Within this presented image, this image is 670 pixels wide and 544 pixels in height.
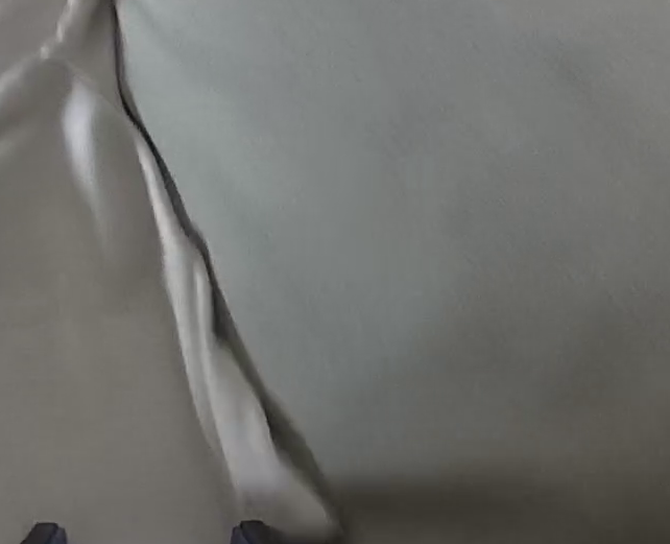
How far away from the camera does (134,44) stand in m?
0.241

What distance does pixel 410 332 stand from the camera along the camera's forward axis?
15.4cm

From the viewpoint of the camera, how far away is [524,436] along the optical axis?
13.6cm

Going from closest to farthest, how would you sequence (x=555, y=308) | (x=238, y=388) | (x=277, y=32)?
(x=555, y=308) < (x=238, y=388) < (x=277, y=32)

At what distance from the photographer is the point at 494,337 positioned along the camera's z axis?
14.6 cm

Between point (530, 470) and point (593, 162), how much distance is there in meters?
0.063

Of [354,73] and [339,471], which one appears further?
[354,73]

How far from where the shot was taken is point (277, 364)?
16.7 centimetres

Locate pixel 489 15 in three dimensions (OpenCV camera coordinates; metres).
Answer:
(0.039, -0.061, 0.177)

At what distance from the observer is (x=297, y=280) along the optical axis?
17.2 cm

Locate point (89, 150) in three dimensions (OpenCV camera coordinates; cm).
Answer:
(-7.5, -3.9, 23.1)

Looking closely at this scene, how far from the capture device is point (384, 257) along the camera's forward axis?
163 millimetres

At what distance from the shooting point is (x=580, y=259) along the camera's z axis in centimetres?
14.6

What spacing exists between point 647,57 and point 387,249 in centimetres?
7.4

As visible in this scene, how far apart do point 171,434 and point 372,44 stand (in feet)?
0.346

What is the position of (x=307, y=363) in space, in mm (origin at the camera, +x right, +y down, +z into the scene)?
(-6, 19, 163)

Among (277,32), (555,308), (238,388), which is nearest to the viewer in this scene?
(555,308)

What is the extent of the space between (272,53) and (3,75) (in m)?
0.116

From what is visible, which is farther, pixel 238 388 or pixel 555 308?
pixel 238 388

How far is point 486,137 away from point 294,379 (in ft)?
0.218

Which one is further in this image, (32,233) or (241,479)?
(32,233)

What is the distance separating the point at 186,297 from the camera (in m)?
0.187

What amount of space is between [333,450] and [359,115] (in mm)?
77
